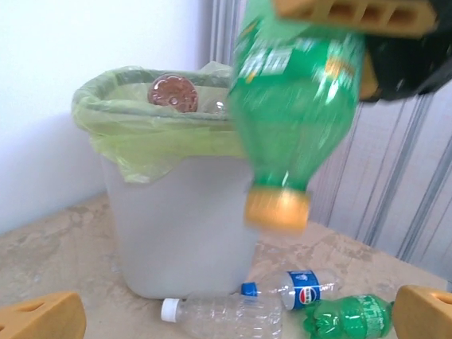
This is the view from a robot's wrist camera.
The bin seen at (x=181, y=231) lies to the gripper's left.
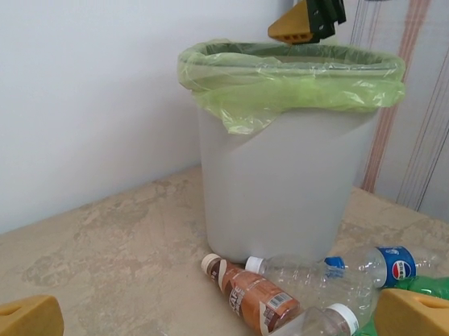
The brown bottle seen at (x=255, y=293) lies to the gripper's right.
